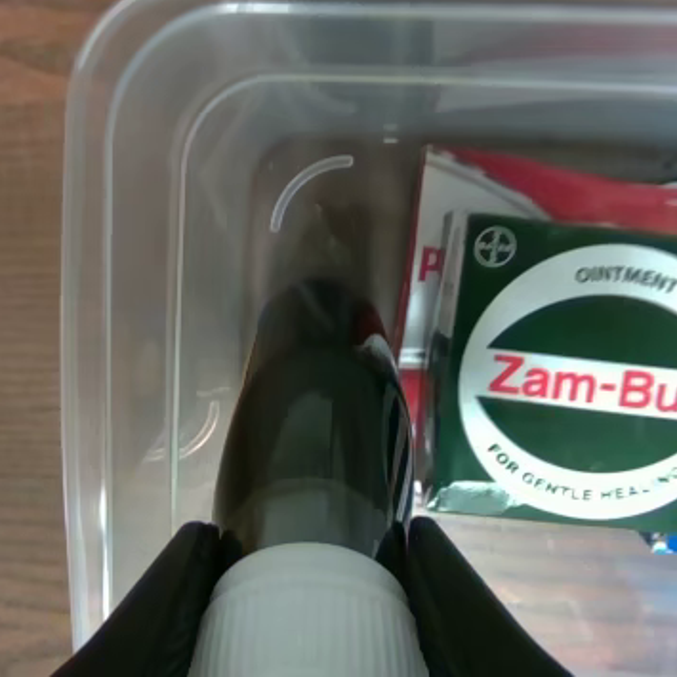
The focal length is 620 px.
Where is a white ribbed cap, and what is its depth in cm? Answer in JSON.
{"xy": [307, 618], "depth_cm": 7.1}
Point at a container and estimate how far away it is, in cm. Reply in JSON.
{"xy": [260, 103], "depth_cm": 17.9}
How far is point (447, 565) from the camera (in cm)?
7.7
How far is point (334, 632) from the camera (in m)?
0.069
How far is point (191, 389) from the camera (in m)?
0.199
